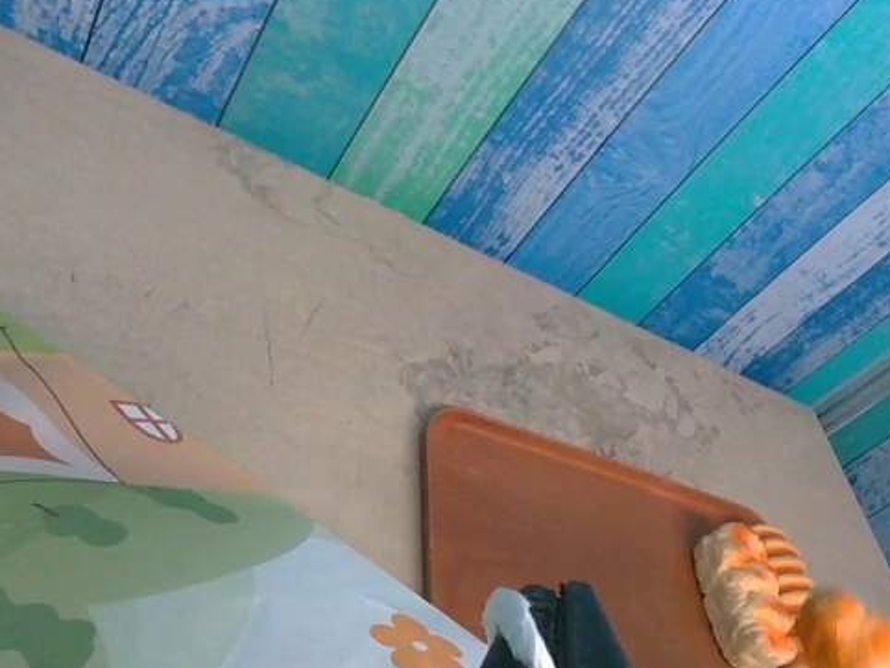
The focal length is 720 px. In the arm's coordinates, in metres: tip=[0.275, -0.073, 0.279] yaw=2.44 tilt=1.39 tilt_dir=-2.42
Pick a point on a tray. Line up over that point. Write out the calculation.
Tray: pixel (547, 537)
Going straight down, the gripper lands: below the image
Gap right in the image: about 0.192 m
Gap up in the image: about 0.254 m
Image right, in the arm's axes = (cos(yaw), sin(yaw)) = (cos(2.44), sin(2.44)) = (-0.764, 0.645)
Image up, in the arm's axes = (-sin(yaw), cos(yaw)) = (-0.645, -0.764)
Move = gap right * image right + gap up * image up = 0.192 * (-0.764, 0.645) + 0.254 * (-0.645, -0.764) = (-0.311, -0.070) m
Goal = tip + move = (0.275, -0.073) + (-0.311, -0.070) = (-0.036, -0.143) m
Length of the move = sqrt((-0.311)^2 + (-0.070)^2) = 0.319 m
Lined up before moving (within 0.02 m)? 0.319 >= 0.02, so no
